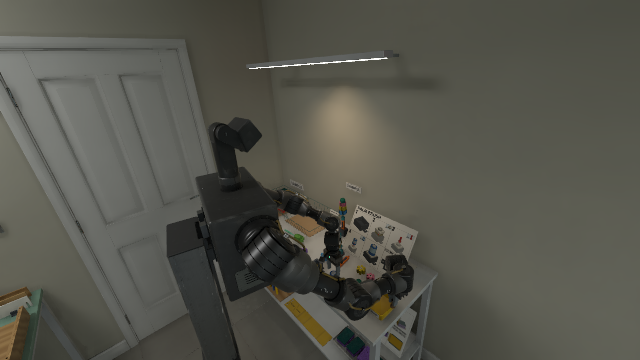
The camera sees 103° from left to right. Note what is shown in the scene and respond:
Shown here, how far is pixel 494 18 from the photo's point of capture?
0.911 metres

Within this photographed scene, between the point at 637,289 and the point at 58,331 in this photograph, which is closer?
the point at 637,289

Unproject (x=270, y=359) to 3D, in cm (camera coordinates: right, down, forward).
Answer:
(-34.5, 125.1, 177.9)

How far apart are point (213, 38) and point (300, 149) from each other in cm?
97.0

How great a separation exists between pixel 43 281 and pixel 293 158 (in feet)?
5.698

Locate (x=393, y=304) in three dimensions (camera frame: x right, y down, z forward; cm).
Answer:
(31.6, 53.5, 109.7)

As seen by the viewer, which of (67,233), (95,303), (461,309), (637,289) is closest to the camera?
(637,289)

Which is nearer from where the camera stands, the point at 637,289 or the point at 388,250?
the point at 637,289

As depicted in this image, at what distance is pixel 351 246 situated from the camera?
1.601 metres

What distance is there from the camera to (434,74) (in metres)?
1.122

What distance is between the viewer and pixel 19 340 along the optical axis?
1.141 meters

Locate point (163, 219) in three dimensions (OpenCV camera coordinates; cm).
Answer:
(-112.2, 28.3, 182.9)

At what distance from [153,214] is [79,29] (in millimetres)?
1118

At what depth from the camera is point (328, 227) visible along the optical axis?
1.263 metres

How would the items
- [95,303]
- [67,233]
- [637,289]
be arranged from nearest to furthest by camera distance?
[637,289], [67,233], [95,303]

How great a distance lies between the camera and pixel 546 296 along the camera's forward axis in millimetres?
1059

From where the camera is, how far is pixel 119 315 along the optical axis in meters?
1.794

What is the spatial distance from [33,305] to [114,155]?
89.0 centimetres

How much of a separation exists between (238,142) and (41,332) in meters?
1.954

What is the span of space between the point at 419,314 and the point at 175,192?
5.959 feet

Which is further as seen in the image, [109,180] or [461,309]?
[109,180]

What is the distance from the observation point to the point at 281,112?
2.119 meters

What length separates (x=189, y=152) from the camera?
182.3cm
